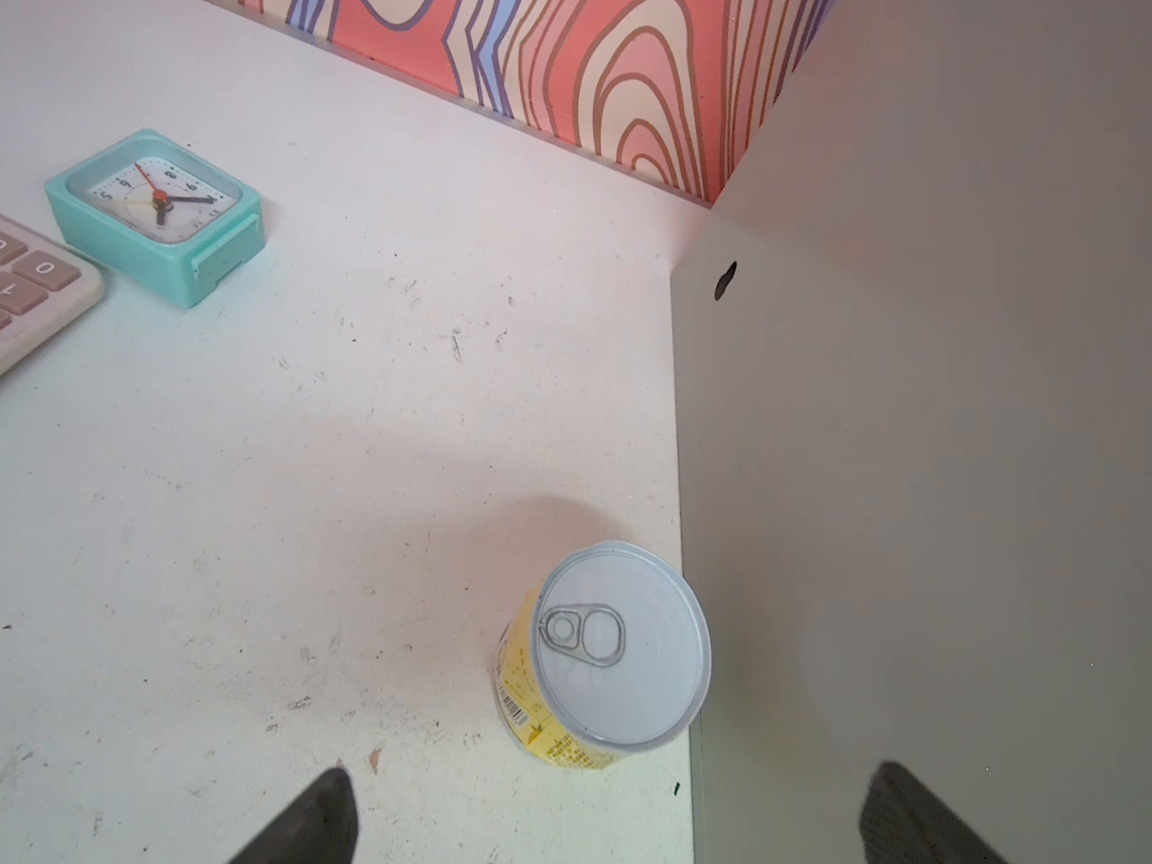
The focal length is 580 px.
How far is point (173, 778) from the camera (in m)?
0.201
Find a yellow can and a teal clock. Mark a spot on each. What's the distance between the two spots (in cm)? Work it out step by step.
Yellow can: at (607, 649), depth ≈ 21.8 cm
Teal clock: at (152, 211), depth ≈ 26.7 cm
Difference across the image ≈ 27.3 cm
Depth difference = 26.7 - 21.8 = 4.9 cm
Straight-line distance = sqrt(difference across the image^2 + depth difference^2) = sqrt(27.3^2 + 4.9^2) = 27.7 cm
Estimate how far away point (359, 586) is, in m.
0.252
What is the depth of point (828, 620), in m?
0.208
